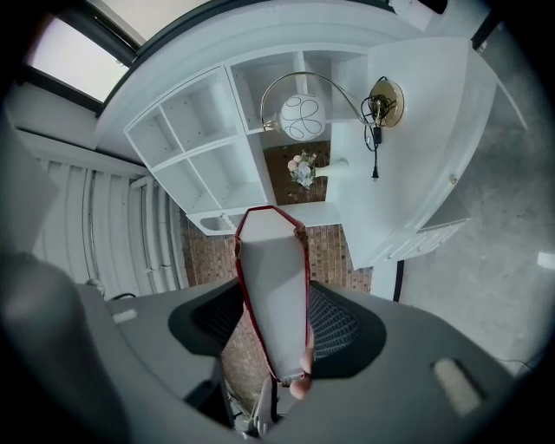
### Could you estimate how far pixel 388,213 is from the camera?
40.6 centimetres

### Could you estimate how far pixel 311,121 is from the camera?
28.3 centimetres

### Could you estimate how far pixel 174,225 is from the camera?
137.5 centimetres

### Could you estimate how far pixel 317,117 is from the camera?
27.7 centimetres

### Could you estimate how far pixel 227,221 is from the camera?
93.7 centimetres

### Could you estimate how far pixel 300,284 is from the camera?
8.8 centimetres

